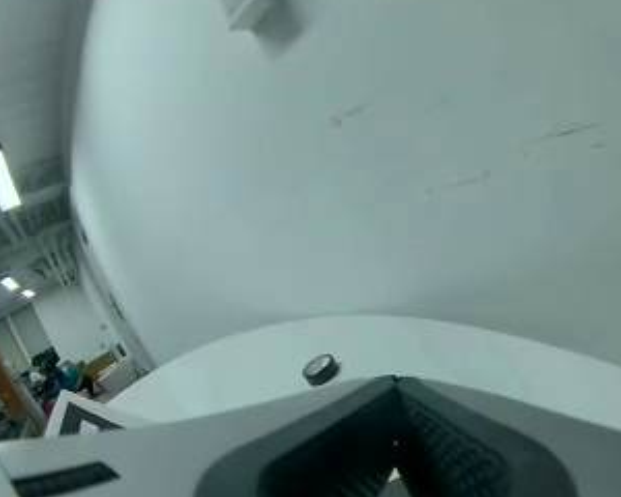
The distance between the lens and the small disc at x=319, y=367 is 419 millimetres.
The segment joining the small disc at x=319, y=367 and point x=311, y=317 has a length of 272 millimetres.
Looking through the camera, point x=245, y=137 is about 605 millimetres away.
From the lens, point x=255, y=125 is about 571 millimetres away.
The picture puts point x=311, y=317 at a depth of 690 millimetres.
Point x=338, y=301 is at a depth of 601 millimetres.
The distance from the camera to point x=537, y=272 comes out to 313 millimetres.
